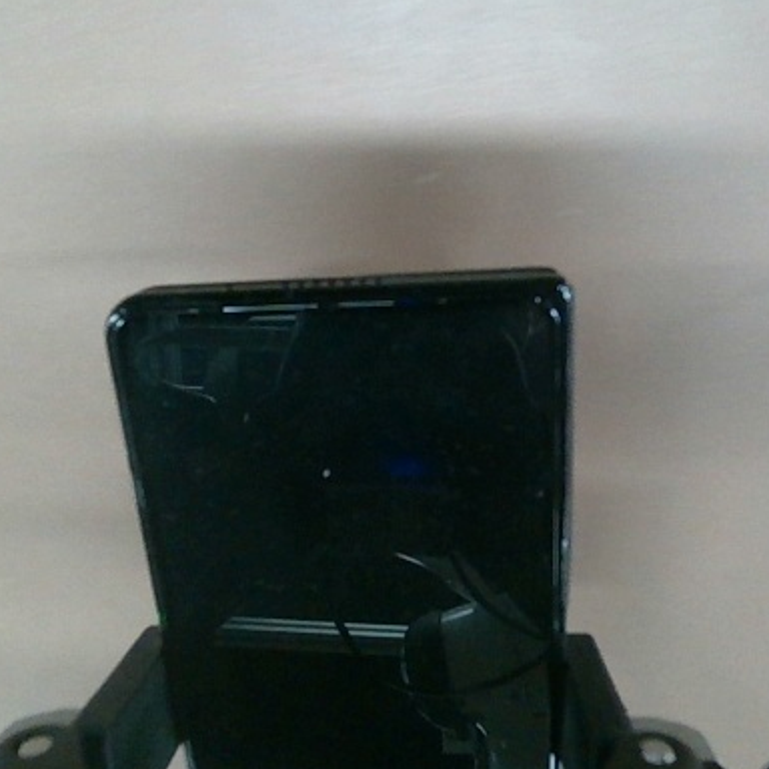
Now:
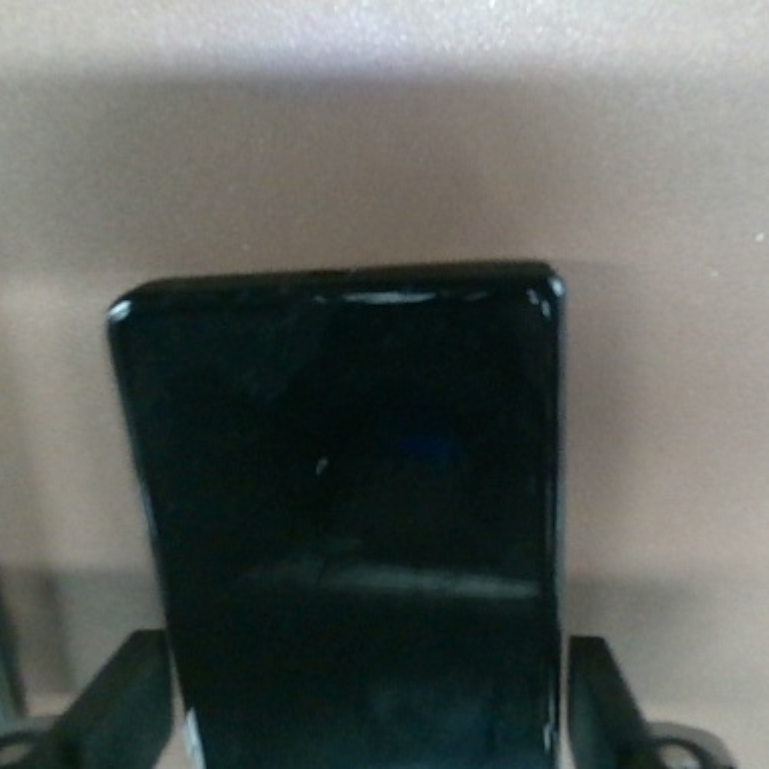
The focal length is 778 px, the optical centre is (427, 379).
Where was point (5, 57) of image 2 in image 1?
out of view
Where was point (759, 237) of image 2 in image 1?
hidden
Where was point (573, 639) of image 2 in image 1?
on the gripper
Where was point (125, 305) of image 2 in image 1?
moved
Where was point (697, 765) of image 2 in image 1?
on the gripper
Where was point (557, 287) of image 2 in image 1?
moved
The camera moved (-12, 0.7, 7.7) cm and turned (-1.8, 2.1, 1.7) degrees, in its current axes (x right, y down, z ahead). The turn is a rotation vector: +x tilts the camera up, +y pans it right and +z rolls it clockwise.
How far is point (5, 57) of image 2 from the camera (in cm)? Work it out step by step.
In image 1: out of view, so can't triangulate
Depth by eye ≈ 11.4 cm
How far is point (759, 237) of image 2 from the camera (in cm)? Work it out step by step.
In image 1: hidden, so can't triangulate
Depth by eye ≈ 12.3 cm
